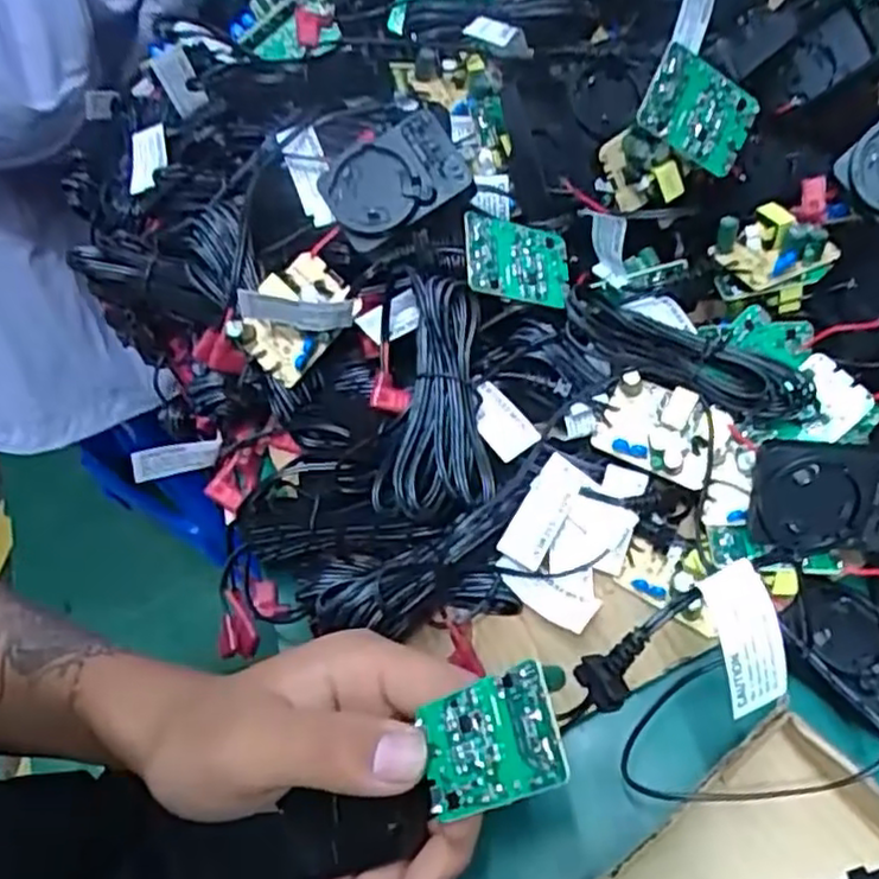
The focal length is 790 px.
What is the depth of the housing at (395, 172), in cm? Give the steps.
Edges: (333, 215), (453, 143)
Real size ≈ 5.9 cm
Apparent size = √((453 − 333)² + (215 − 143)²) = 140 px
Distance = focal length × real size / apparent size = 790 × 5.9 / 140 = 33.3 cm
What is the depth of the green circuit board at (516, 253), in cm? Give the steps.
Edges: (465, 248), (568, 274)
Real size ≈ 4.6 cm
Apparent size = √((568 − 465)² + (274 − 248)²) = 106 px
Distance = focal length × real size / apparent size = 790 × 4.6 / 106 = 34.3 cm
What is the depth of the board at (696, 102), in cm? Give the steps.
Edges: (649, 84), (745, 141)
Real size ≈ 4.9 cm
Apparent size = √((745 − 649)² + (141 − 84)²) = 112 px
Distance = focal length × real size / apparent size = 790 × 4.9 / 112 = 34.6 cm
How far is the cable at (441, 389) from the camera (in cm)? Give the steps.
Edges: (462, 282), (418, 520)
Real size ≈ 9.4 cm
Apparent size = √((462 − 418)² + (520 − 282)²) = 242 px
Distance = focal length × real size / apparent size = 790 × 9.4 / 242 = 30.7 cm
